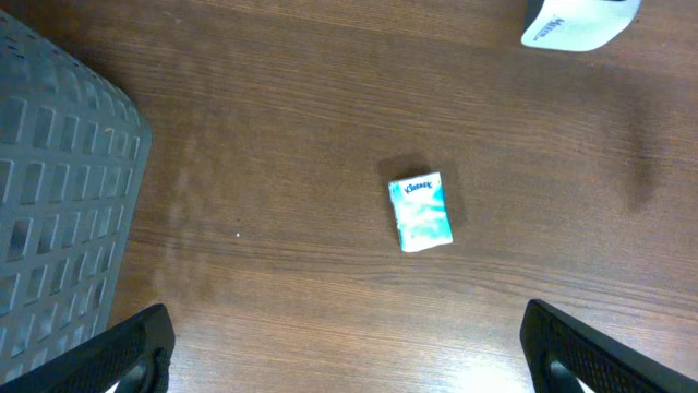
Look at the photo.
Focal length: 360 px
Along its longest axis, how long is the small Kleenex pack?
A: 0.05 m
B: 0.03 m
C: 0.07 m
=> C: 0.07 m
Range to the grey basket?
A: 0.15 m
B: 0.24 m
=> B: 0.24 m
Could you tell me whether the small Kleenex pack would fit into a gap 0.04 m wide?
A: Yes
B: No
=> B: No
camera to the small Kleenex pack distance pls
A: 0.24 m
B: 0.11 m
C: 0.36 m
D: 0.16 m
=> C: 0.36 m
